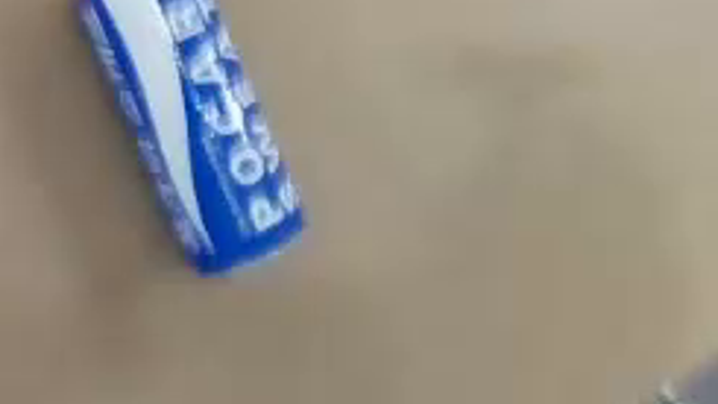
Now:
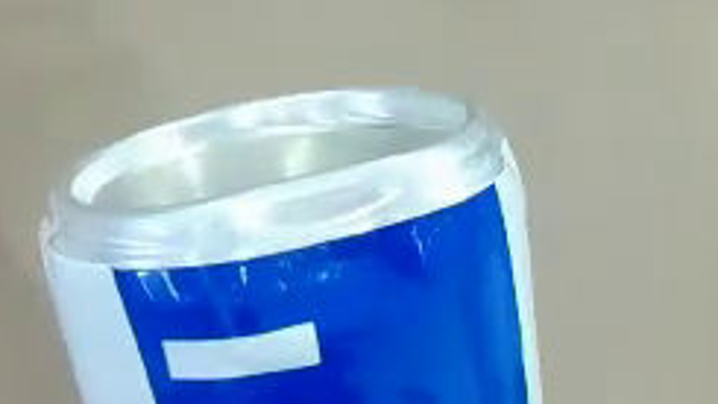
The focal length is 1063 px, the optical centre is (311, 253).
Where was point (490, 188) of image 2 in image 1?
moved
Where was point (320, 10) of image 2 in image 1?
out of view
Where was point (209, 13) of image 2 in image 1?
out of view
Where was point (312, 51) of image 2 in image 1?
out of view
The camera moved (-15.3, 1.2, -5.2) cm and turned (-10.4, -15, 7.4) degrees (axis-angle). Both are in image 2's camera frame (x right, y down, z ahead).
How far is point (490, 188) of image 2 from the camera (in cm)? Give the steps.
Same point in image 1: it moved, so can't triangulate
Depth by eye: about 10.3 cm
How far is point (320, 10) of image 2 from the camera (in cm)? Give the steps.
Same point in image 1: out of view, so can't triangulate
Depth by eye: about 44.8 cm
